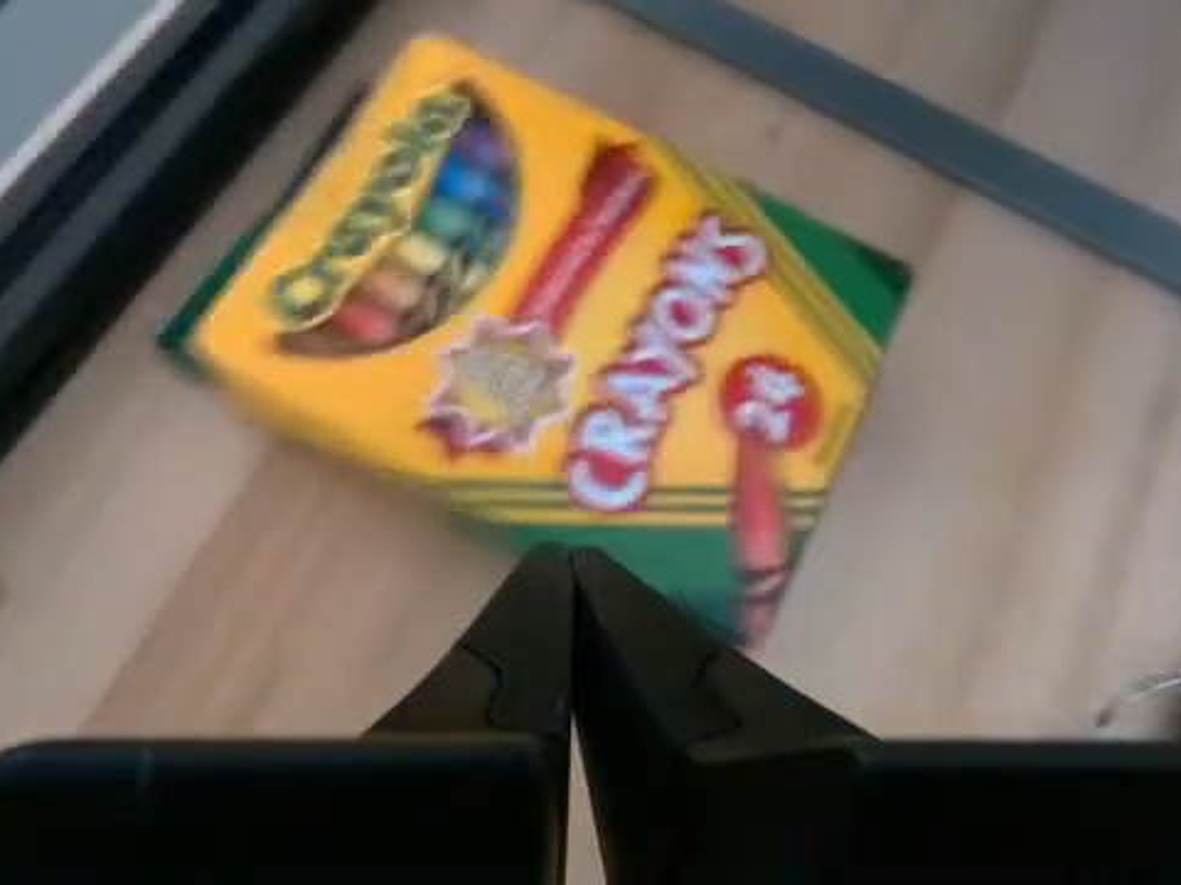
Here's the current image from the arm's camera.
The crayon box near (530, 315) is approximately 96 millimetres in width.
